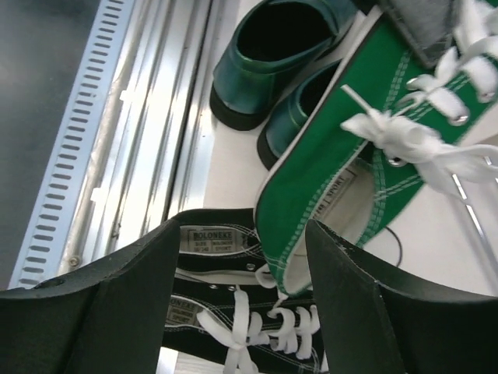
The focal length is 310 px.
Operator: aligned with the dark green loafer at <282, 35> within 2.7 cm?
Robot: No
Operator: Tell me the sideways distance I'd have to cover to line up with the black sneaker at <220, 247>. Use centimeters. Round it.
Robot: About 2 cm left.
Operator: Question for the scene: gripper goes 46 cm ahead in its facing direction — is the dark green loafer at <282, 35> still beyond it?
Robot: No
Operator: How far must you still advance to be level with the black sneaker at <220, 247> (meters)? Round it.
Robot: 0.05 m or so.
